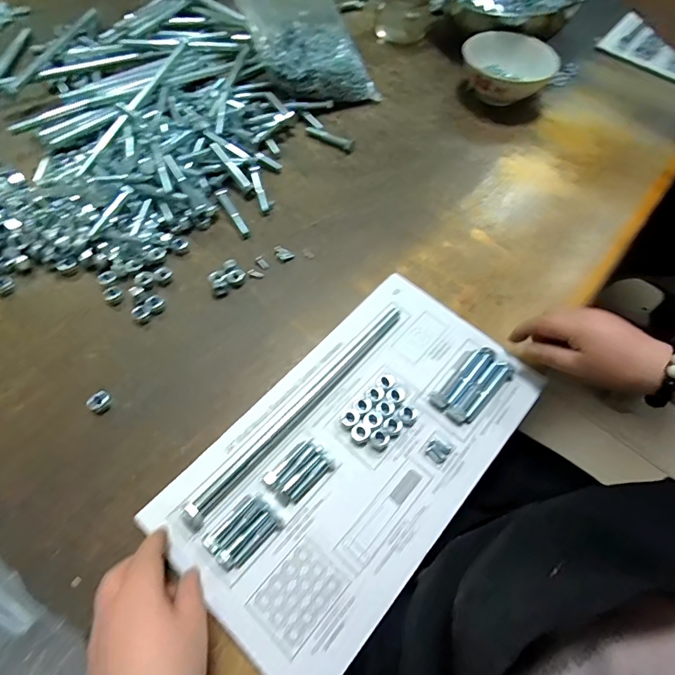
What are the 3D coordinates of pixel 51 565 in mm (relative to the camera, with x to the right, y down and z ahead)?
(-209, 167, 303)

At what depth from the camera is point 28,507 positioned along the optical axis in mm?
327

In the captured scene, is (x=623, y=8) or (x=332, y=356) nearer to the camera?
(x=332, y=356)

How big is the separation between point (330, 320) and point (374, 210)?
17.3 centimetres

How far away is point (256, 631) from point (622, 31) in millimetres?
994

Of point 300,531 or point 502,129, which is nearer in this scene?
point 300,531

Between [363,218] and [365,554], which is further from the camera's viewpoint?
[363,218]

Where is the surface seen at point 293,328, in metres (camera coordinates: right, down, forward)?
(-0.045, -0.009, 0.421)

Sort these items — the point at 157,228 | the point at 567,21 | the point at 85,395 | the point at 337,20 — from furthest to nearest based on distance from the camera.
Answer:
1. the point at 567,21
2. the point at 337,20
3. the point at 157,228
4. the point at 85,395

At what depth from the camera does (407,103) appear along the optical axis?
2.095 ft

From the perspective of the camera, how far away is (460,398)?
384mm

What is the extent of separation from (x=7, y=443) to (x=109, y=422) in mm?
81

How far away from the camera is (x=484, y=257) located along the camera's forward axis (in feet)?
1.60

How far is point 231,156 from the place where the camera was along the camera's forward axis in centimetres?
52.3

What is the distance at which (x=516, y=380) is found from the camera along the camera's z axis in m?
0.40

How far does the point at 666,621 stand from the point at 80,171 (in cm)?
63.2

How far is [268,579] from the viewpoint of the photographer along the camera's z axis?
1.017 feet

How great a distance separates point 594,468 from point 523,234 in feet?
3.13

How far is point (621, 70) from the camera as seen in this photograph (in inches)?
28.50

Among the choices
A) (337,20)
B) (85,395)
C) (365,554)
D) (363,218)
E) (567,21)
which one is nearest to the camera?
(365,554)

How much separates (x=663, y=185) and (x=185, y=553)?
0.71 m

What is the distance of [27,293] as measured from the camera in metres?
0.43

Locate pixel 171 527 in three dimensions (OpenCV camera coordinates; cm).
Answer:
(-12.7, 14.6, 31.9)
